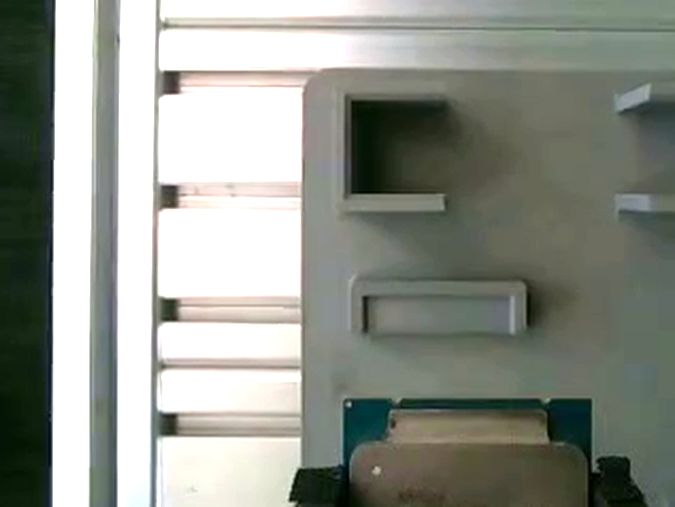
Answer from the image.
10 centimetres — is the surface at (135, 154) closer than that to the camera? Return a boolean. False
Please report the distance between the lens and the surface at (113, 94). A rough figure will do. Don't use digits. Thirty centimetres.
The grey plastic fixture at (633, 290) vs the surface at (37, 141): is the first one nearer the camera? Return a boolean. True
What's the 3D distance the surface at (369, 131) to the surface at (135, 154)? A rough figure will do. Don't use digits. Eight centimetres.
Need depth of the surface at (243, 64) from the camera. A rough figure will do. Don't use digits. Thirty centimetres.
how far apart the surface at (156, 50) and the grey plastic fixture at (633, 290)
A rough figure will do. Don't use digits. Nineteen centimetres.
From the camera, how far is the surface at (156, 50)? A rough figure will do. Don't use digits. Thirty centimetres.
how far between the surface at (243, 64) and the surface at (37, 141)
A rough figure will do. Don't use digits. Ninety-six centimetres.
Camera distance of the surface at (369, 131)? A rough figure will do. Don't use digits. Twenty-nine centimetres.
